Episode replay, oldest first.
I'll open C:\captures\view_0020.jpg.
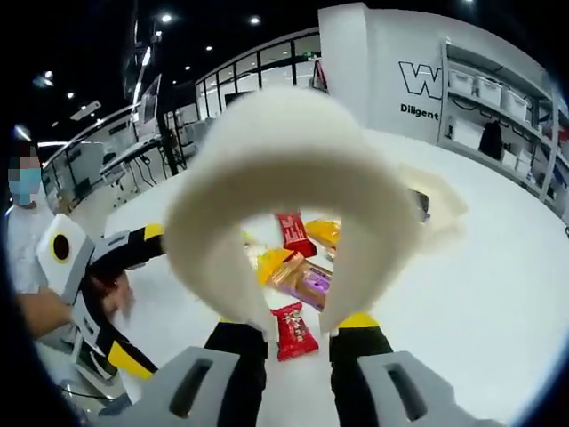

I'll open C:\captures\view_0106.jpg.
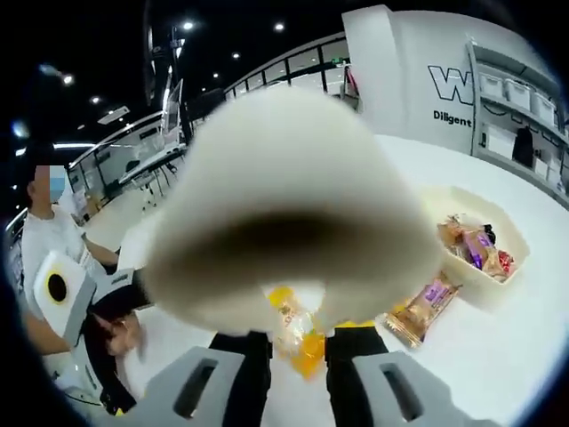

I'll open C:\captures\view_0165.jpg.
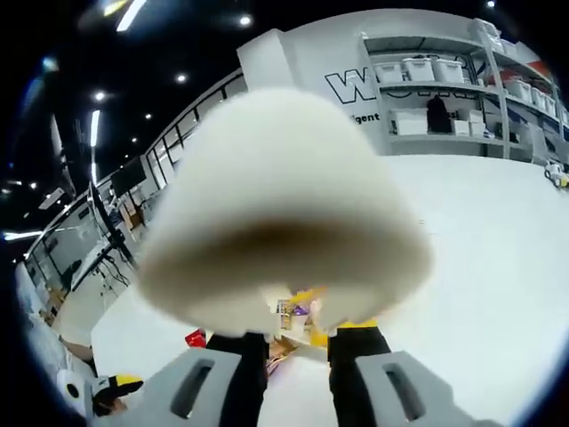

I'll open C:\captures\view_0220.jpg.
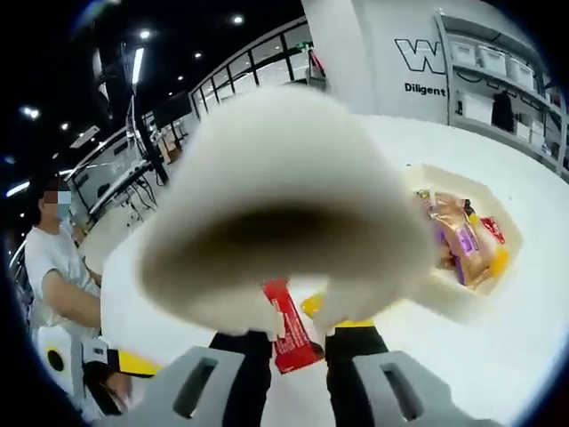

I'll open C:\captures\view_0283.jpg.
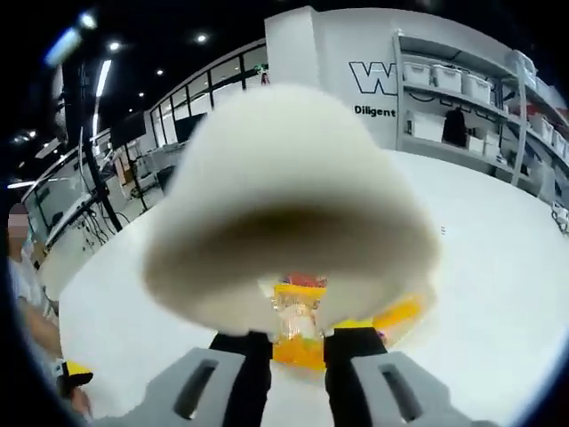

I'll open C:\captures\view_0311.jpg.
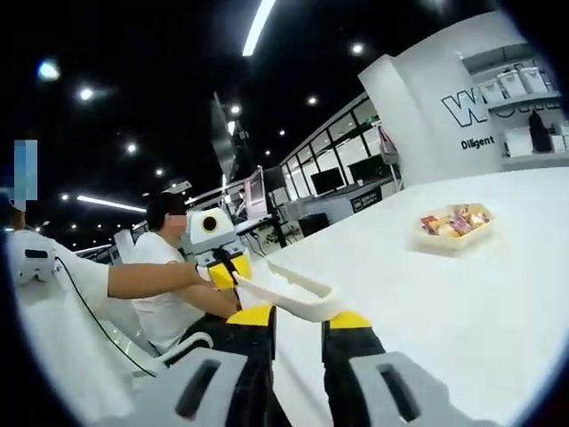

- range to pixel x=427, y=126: 68 inches
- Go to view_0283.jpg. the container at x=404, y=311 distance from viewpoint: 5 inches
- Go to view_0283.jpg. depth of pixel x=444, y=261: 8 inches
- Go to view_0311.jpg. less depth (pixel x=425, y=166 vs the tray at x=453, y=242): the tray at x=453, y=242
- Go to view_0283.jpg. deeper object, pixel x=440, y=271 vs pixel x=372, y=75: pixel x=372, y=75
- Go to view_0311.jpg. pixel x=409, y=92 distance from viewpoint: 67 inches
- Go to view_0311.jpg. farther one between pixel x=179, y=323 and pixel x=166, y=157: pixel x=166, y=157
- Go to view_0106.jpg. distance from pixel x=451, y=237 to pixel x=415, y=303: 5 inches
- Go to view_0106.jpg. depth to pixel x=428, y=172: 16 inches
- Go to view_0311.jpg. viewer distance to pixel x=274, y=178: 110 inches
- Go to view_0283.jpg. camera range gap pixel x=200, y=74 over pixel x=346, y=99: 35 inches
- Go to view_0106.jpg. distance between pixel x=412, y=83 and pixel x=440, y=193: 94 inches
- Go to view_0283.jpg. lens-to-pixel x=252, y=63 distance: 94 inches
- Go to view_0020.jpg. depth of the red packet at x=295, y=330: 5 inches
